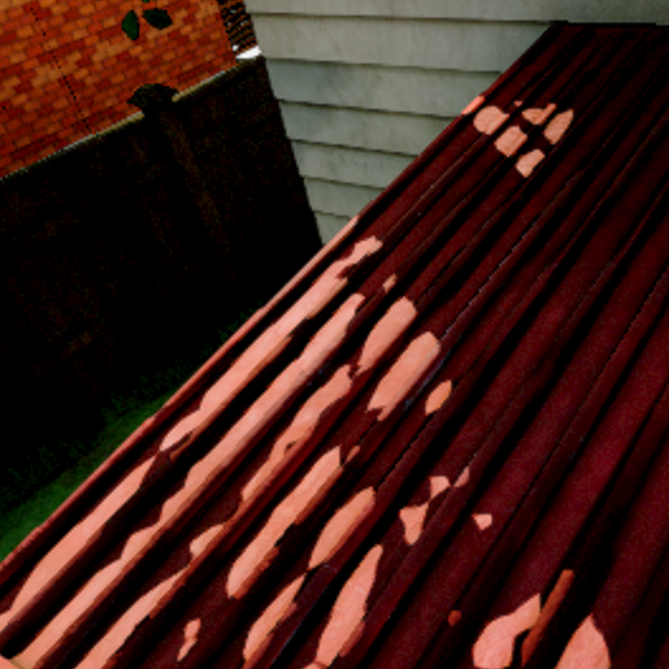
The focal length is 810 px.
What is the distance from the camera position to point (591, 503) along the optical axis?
1754 millimetres

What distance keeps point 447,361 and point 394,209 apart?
2.84ft

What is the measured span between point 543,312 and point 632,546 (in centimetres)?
83

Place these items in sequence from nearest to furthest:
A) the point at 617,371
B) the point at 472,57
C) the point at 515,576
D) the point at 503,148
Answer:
the point at 515,576 → the point at 617,371 → the point at 503,148 → the point at 472,57

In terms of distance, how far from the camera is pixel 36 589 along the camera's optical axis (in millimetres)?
2216

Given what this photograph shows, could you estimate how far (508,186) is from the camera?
2821 mm

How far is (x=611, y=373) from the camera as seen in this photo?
198 cm

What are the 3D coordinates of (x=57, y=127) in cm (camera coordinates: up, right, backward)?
(294, -376, -1313)

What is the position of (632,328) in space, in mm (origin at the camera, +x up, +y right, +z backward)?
(18, 810, -2075)

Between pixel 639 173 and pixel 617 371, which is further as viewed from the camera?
pixel 639 173

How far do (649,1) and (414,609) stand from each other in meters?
2.76

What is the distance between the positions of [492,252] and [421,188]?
532 millimetres

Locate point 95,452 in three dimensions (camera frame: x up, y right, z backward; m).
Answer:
(-1.11, -2.08, -8.18)

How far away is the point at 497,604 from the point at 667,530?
15.7 inches

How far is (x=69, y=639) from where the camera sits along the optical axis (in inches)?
79.5

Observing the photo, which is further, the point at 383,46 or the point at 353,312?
the point at 383,46

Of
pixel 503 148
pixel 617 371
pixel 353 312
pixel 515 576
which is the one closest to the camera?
pixel 515 576

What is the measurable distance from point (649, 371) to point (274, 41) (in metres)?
3.63

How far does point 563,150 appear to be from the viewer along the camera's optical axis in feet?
9.36

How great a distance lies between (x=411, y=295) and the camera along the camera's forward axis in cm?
256

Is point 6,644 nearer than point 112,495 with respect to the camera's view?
Yes

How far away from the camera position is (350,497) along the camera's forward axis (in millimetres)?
2042

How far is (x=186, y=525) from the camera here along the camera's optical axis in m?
2.17
